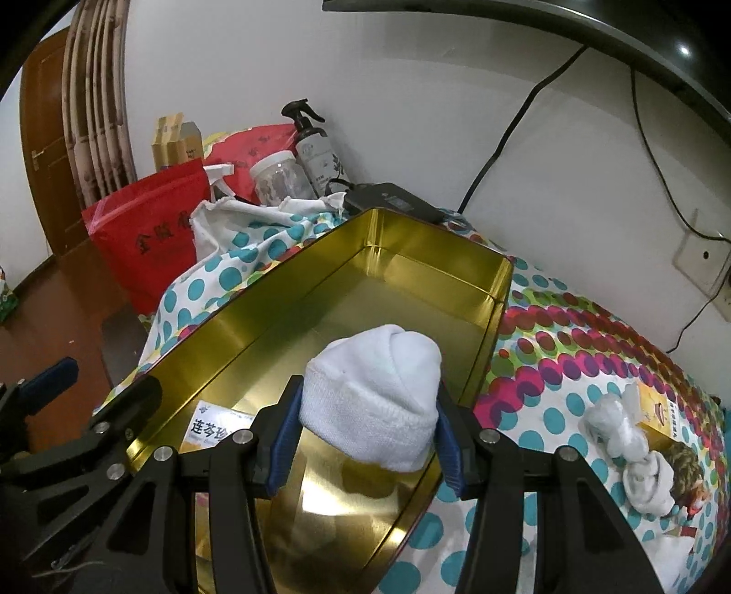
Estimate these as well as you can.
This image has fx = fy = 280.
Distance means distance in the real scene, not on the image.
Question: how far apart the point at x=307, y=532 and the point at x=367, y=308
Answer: around 18.4 centimeters

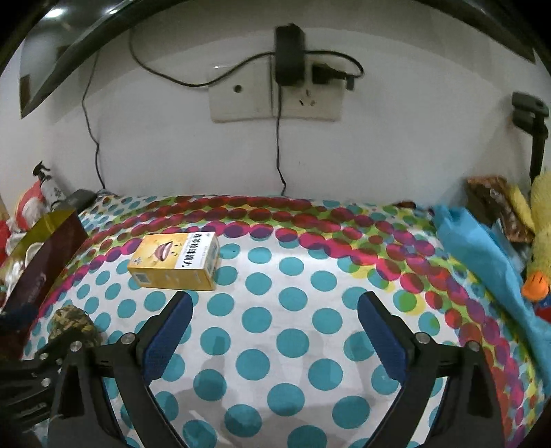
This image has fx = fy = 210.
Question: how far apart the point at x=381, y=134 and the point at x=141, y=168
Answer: around 39.4 centimeters

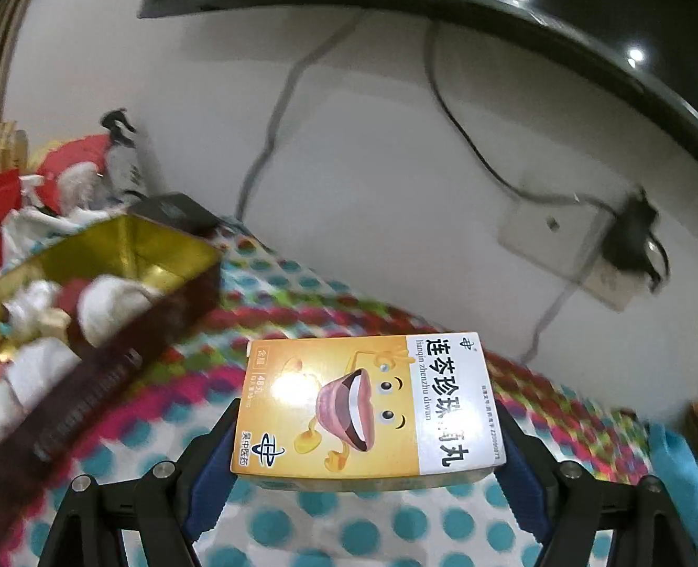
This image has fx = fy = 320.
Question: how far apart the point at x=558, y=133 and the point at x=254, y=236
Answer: around 38.1 centimeters

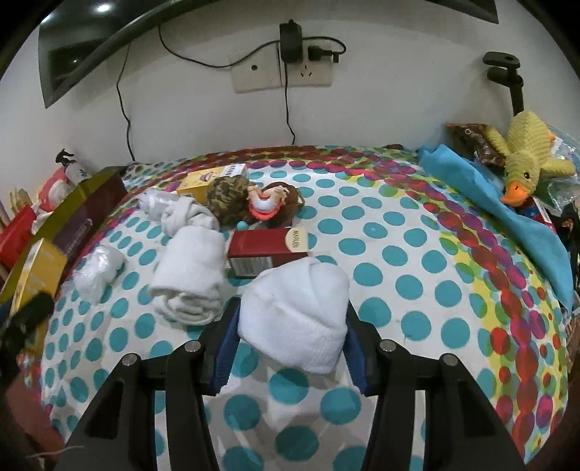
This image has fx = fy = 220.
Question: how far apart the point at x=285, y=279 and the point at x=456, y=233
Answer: around 20.8 centimeters

